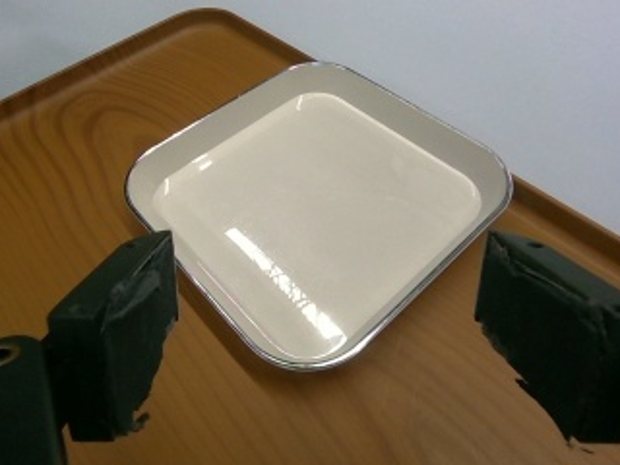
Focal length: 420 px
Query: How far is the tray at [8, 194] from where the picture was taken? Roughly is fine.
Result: It's 9 in away.
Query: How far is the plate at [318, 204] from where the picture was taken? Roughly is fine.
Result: It's 9 in away.
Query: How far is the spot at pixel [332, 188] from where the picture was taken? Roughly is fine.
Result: It's 9 in away.
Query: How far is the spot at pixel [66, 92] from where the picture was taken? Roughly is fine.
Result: It's 11 in away.
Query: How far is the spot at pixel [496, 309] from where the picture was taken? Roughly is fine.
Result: It's 4 in away.
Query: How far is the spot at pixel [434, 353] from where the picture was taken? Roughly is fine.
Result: It's 7 in away.
